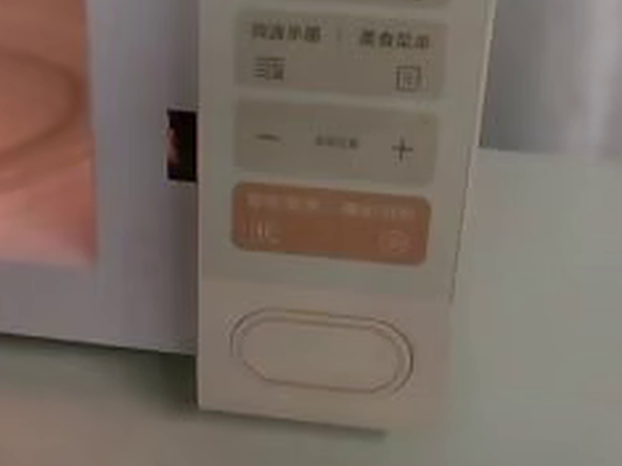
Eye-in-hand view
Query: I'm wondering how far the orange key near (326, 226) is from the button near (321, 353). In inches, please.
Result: My estimate is 1.8 in.
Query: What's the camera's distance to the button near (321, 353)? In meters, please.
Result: It's 0.329 m away.
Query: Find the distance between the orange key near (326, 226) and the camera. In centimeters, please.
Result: About 31.0 cm from the camera.
